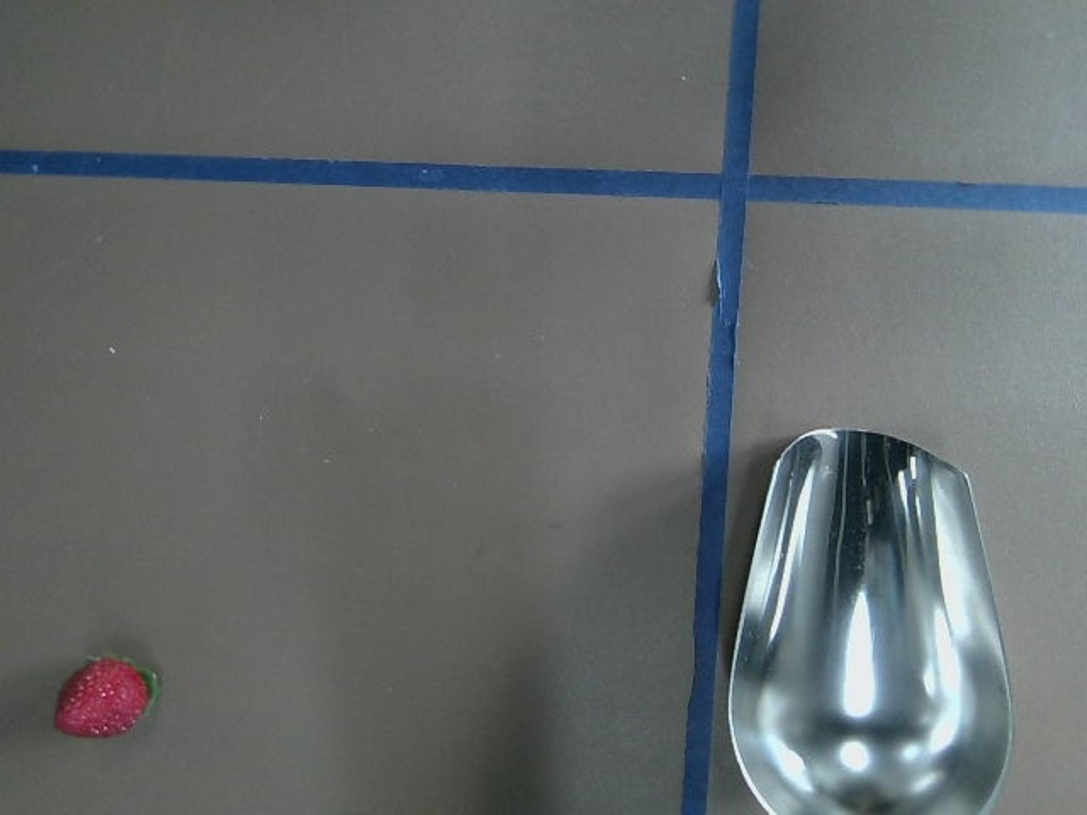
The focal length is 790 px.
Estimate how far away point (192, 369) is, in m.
0.33
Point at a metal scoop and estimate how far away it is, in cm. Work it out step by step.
Location: (870, 700)
Edge pixels: (741, 622), (997, 622)
Apparent size = 997 − 741 = 256 px
Physical size ≈ 9.4 cm
Depth = focal length × physical size / apparent size = 790 × 9.4 / 256 = 29.0 cm
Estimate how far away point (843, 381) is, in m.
0.31
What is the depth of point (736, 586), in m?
0.31
